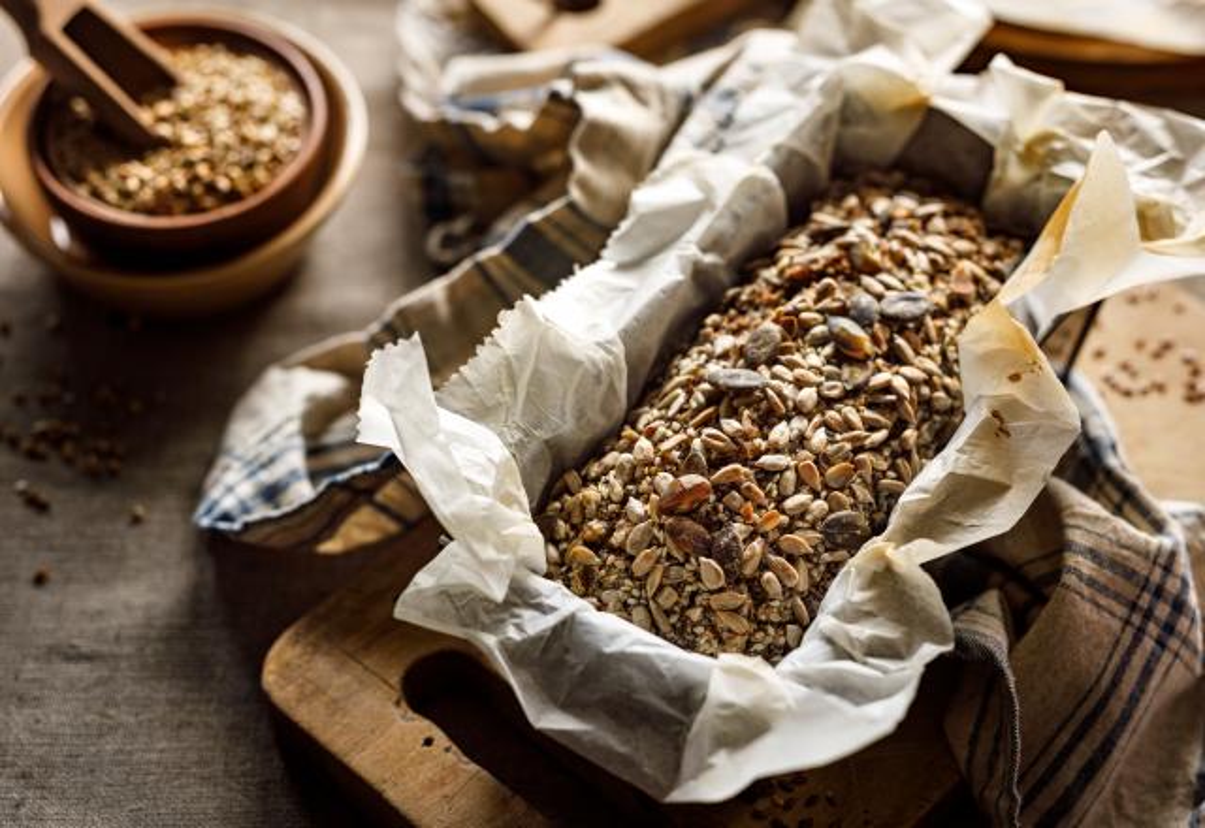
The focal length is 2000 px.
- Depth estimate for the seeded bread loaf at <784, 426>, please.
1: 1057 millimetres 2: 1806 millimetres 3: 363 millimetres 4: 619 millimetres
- 4
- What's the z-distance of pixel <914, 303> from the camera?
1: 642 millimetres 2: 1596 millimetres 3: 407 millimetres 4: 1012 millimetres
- 1
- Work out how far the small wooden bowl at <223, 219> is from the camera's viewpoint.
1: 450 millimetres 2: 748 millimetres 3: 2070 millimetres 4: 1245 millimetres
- 2
